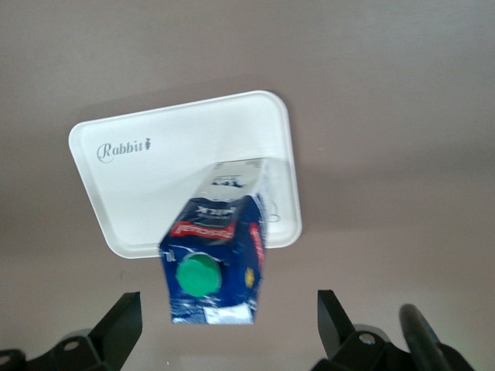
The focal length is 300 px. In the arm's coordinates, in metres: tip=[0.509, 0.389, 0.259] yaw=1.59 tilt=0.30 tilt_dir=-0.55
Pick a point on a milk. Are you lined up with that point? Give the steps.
Milk: pixel (220, 255)
Going straight down, the gripper lands at: (266, 175)
Gap right in the picture ≈ -0.019 m
Gap up in the picture ≈ -0.013 m
Picture right, in the arm's axes = (cos(yaw), sin(yaw)) = (cos(1.59), sin(1.59)) = (-0.019, 1.000)
Picture up, in the arm's axes = (-sin(yaw), cos(yaw)) = (-1.000, -0.019)
Move = gap right × picture right + gap up × picture up = -0.019 × (-0.019, 1.000) + (-0.013) × (-1.000, -0.019) = (0.013, -0.019) m
Target = tip + move = (0.509, 0.389) + (0.013, -0.019) = (0.522, 0.370) m
Length of the move = √(0.013² + (-0.019)²) = 0.023 m
Lined up (within 0.02 m)? 0.023 ≥ 0.02, so no
